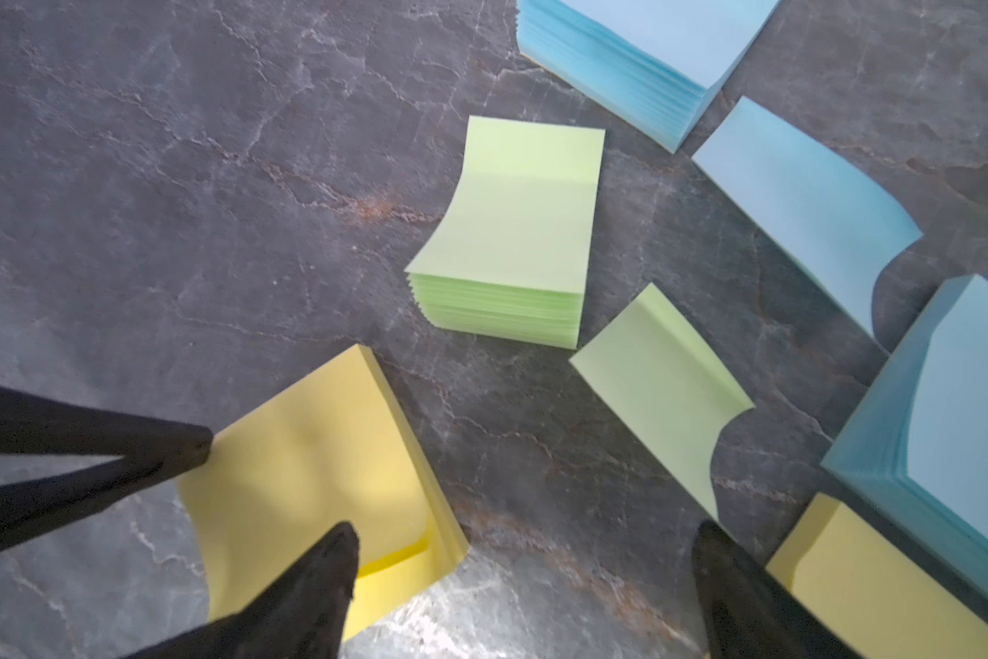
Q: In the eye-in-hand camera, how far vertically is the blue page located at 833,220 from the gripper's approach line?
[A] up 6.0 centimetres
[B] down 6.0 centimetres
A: [A]
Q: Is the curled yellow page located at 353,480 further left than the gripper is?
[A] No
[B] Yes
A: [B]
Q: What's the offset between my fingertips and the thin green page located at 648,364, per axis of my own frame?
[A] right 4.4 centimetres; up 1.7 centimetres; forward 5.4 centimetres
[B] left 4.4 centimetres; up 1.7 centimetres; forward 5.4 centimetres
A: [A]
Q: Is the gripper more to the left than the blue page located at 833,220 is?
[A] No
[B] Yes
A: [B]
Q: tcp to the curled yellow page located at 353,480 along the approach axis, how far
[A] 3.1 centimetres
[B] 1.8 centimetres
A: [A]
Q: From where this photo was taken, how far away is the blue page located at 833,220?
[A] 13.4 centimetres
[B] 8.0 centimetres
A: [A]
